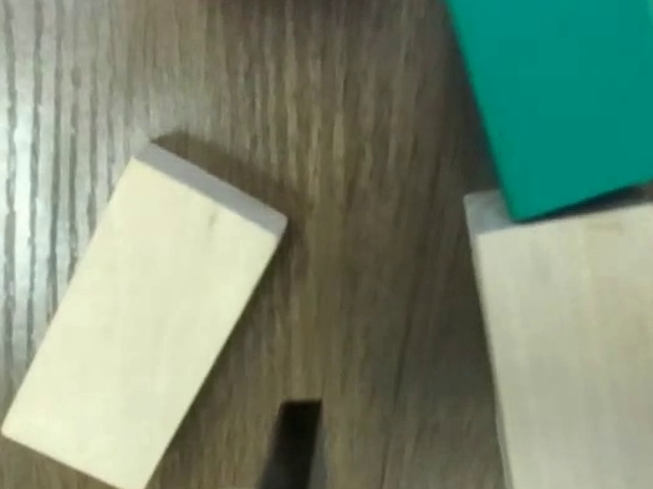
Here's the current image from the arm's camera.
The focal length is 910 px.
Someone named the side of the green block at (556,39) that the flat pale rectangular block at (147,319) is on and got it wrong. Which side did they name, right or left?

Right.

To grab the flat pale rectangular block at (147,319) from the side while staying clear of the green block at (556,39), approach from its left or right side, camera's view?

Left.

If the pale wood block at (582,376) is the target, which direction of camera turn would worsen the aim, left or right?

Left.

